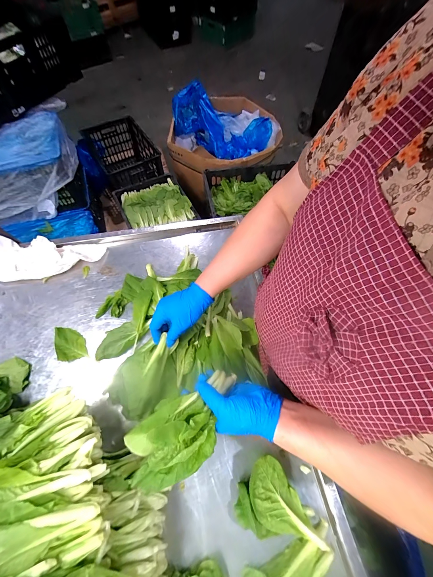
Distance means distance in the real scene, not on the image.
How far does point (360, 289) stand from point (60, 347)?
0.572 m

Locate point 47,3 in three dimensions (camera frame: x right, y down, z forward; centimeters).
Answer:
(-96.3, -162.8, 138.5)

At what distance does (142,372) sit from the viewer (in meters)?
0.462

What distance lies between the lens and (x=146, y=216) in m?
1.140

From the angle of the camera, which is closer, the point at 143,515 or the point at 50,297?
the point at 143,515

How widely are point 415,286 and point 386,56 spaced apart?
0.195 meters

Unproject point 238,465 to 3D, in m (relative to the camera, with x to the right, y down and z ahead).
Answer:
(0.042, 0.335, 0.460)

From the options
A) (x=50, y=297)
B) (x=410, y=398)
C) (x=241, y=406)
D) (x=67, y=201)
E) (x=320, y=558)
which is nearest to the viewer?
(x=410, y=398)

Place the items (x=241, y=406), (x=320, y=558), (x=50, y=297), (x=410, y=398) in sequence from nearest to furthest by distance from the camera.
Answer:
(x=410, y=398), (x=241, y=406), (x=320, y=558), (x=50, y=297)

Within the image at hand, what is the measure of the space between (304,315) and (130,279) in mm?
438

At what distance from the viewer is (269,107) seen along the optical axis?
211.0 centimetres

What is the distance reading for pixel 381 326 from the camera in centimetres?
20.9

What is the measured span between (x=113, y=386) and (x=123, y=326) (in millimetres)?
128

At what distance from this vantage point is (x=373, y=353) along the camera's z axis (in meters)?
0.212

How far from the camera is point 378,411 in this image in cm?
20.8

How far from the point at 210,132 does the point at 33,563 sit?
1586mm

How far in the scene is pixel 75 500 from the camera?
1.002 feet

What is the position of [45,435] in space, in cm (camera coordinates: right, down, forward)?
(-25.5, 21.9, 36.1)

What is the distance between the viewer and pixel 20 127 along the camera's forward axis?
0.921 meters

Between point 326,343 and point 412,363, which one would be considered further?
point 326,343

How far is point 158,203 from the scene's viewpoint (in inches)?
46.21

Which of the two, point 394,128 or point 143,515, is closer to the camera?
point 394,128

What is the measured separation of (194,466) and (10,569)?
0.214m
